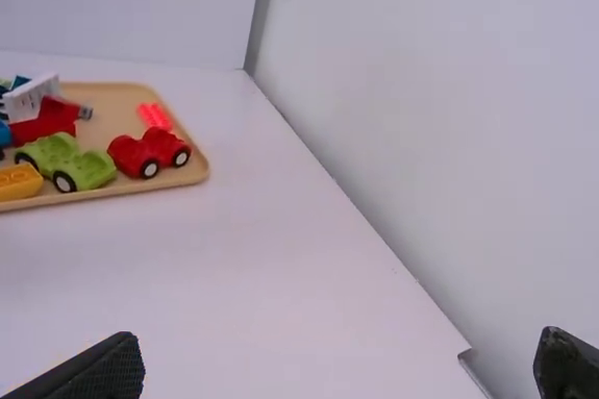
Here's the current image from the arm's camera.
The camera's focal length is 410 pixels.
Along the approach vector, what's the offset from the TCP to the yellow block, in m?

0.305

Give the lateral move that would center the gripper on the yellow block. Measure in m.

0.318 to the left

